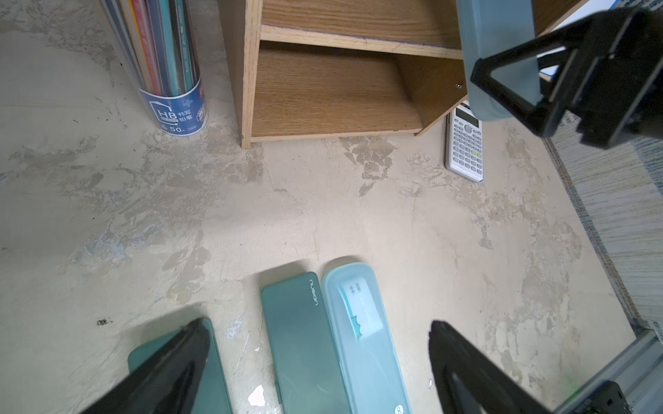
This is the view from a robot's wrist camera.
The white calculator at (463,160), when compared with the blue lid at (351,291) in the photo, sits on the right.
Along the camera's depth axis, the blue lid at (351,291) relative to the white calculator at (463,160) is closer.
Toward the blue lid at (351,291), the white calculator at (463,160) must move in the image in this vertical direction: down.
